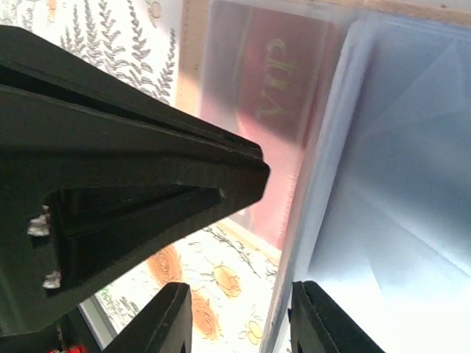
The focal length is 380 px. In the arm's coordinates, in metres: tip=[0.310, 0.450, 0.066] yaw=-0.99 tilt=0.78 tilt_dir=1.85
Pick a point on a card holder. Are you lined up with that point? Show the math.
Card holder: pixel (447, 222)
Spot straight below the gripper: (345, 241)
Offset right in the image ≈ 0.031 m
Offset up in the image ≈ 0.016 m
Image right, in the arm's axes = (cos(yaw), sin(yaw)) = (cos(-0.99), sin(-0.99)) = (0.549, -0.836)
Image up, in the arm's axes = (-sin(yaw), cos(yaw)) = (0.836, 0.549)
Move = offset right × image right + offset up × image up = 0.031 × (0.549, -0.836) + 0.016 × (0.836, 0.549) = (0.030, -0.017) m
Target = tip + move = (0.310, 0.450) + (0.030, -0.017) = (0.340, 0.433) m
Distance to move = √(0.030² + (-0.017)²) = 0.034 m
Lined up (within 0.02 m)? 0.034 ≥ 0.02, so no
